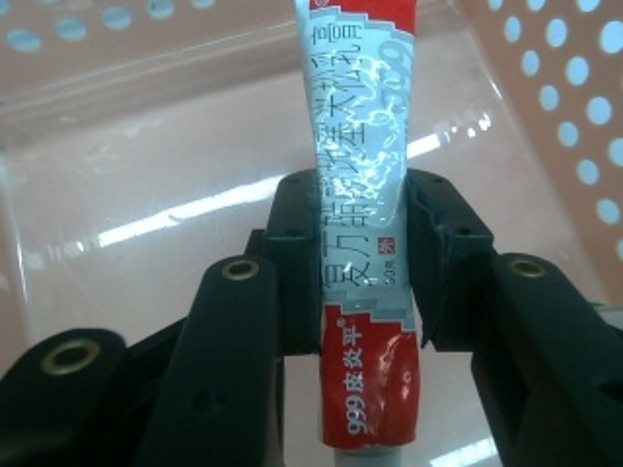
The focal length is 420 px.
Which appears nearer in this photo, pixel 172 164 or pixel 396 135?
pixel 396 135

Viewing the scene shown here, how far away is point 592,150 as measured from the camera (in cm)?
13.4

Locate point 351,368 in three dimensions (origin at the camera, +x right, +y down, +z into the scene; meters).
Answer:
(0.008, 0.028, 0.088)

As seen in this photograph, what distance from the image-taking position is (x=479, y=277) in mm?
79

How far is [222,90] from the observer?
0.17 meters

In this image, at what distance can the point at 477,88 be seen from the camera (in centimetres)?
16.7

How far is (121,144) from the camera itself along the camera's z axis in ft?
0.53

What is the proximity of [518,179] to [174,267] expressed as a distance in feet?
0.43

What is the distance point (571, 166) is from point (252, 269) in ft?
0.41

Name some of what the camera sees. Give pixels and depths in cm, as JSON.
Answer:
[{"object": "red-and-silver ointment tube", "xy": [368, 195], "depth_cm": 9.5}]

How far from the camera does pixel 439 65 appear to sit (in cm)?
17.0

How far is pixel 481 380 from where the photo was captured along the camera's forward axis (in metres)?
0.08

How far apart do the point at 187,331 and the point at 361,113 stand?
0.06 metres

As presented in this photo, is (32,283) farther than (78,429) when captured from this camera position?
Yes

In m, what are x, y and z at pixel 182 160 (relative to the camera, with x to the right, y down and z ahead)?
(-0.047, -0.027, 0.159)

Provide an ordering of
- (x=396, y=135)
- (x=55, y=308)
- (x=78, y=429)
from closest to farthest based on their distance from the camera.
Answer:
(x=78, y=429), (x=396, y=135), (x=55, y=308)

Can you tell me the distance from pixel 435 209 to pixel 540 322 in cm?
3.1

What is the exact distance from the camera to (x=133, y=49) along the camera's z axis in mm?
161
